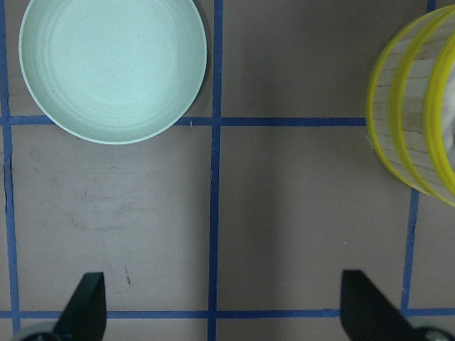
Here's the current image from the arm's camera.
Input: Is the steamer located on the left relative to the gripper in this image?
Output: No.
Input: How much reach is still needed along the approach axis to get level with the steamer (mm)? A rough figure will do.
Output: 206 mm.
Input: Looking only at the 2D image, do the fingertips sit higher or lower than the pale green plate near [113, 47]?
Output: Lower.
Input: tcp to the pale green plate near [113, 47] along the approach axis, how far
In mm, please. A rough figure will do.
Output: 289 mm.
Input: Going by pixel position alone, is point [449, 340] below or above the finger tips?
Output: Below.
